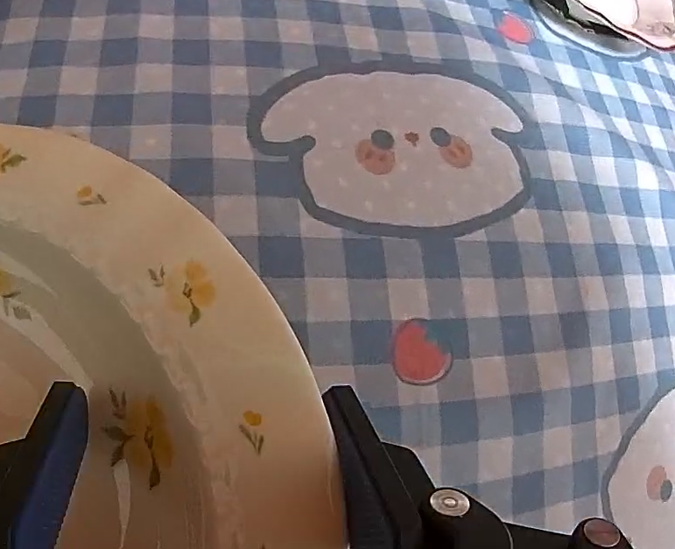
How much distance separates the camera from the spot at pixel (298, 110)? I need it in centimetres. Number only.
19.7

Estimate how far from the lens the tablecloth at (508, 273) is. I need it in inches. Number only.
7.9

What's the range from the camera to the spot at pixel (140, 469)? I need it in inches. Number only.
4.1

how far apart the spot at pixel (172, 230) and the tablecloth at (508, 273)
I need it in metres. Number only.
0.136

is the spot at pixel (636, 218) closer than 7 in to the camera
no

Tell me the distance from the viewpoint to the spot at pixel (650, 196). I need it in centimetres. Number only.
24.1

